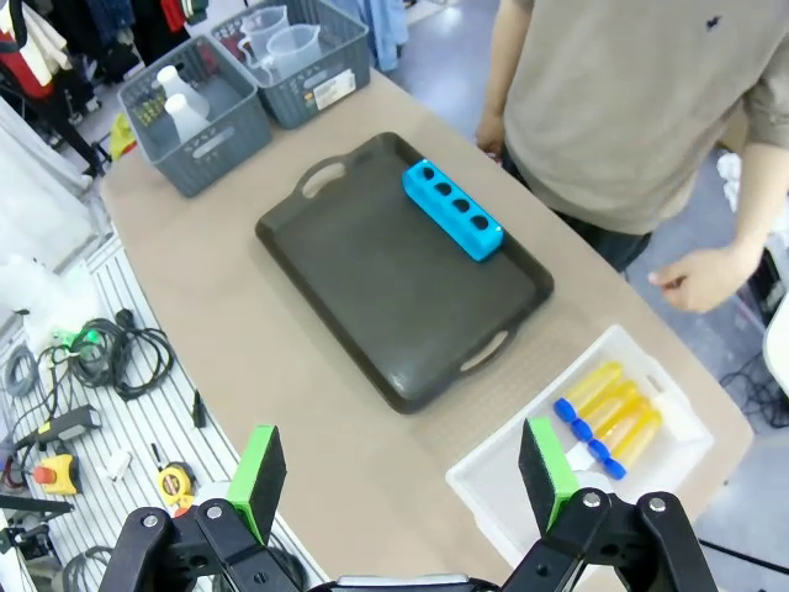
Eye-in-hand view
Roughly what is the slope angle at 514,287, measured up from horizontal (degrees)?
about 0 deg
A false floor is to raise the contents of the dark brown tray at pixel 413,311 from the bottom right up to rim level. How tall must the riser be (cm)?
about 2.3 cm
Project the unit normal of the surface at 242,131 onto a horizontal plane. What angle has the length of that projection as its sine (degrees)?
about 86 deg
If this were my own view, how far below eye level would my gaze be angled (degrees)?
about 68 deg
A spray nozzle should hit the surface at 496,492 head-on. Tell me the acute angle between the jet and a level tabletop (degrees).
about 89 deg
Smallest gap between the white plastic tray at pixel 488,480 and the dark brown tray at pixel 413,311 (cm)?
about 7.6 cm
